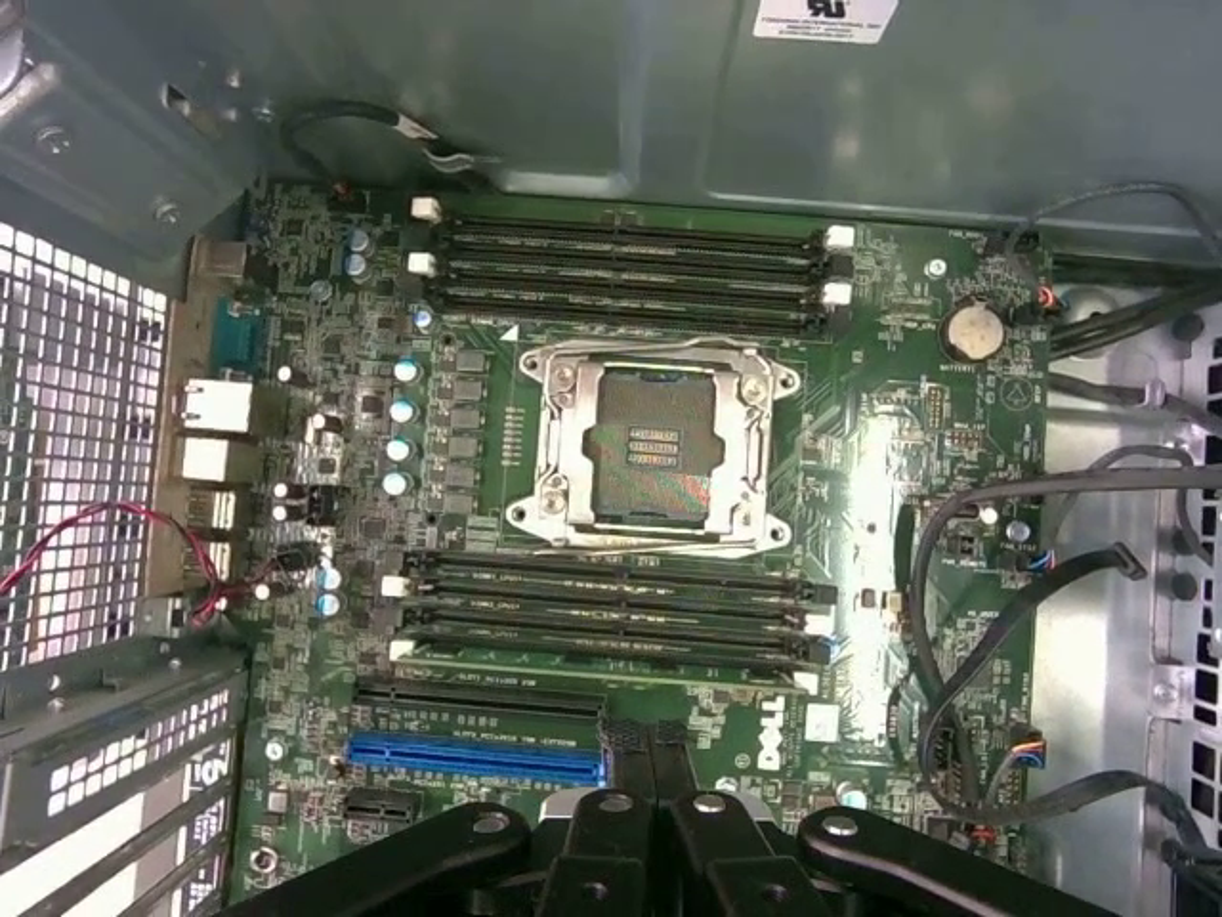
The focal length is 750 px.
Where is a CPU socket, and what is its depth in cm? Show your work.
Location: (652, 463)
Edge pixels: (539, 442), (768, 449)
Size in the image = √((768 − 539)² + (449 − 442)²) = 229 px
True size ≈ 8.4 cm
Distance from the camera = focal length × true size / size in the image = 750 × 8.4 / 229 = 27.5 cm
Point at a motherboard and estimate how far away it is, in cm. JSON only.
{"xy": [596, 453], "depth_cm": 27.7}
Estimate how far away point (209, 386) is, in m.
0.26
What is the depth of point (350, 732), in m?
0.28
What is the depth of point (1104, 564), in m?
0.27
